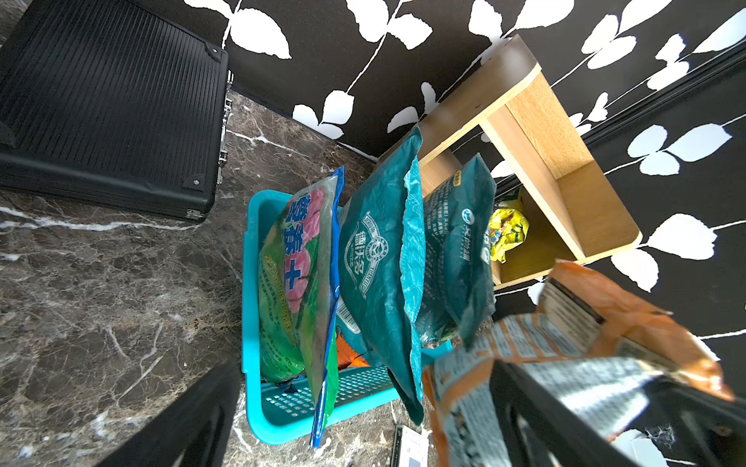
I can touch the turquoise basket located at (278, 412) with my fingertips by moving 9.2 cm to the left, 19.7 cm down and 9.9 cm forward.
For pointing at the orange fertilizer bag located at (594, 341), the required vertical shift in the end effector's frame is down.
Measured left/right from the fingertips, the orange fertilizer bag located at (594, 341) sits 16.7 cm to the right.
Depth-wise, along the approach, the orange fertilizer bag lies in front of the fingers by 7.2 cm.
